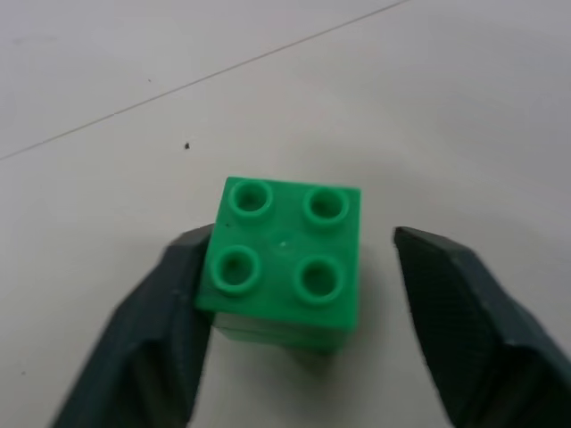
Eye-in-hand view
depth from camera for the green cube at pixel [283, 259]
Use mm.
Roughly 77 mm.
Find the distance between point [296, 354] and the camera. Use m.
Roughly 0.097 m.
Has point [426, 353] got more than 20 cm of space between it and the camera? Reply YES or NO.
NO.
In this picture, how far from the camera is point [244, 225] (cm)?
Roughly 8.3 cm.
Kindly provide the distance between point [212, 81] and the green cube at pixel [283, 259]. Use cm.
Roughly 12.8 cm.
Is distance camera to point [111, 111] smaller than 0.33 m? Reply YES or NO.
YES.
